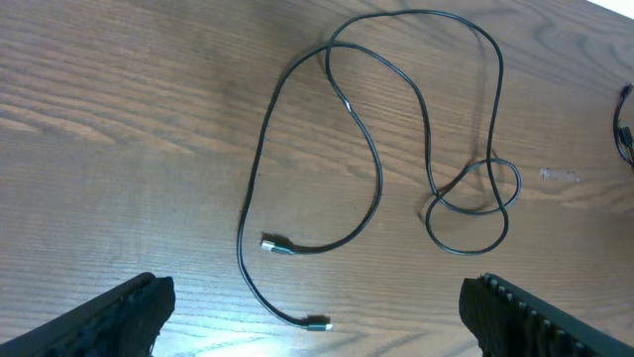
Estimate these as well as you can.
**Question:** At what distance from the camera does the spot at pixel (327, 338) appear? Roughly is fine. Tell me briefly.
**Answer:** Estimated at 14in.

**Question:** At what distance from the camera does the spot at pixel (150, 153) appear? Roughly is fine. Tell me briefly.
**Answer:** Estimated at 12in.

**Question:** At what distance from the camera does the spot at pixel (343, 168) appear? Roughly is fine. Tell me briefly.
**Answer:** Estimated at 15in.

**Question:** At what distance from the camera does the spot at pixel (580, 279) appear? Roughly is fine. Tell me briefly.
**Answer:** Estimated at 19in.

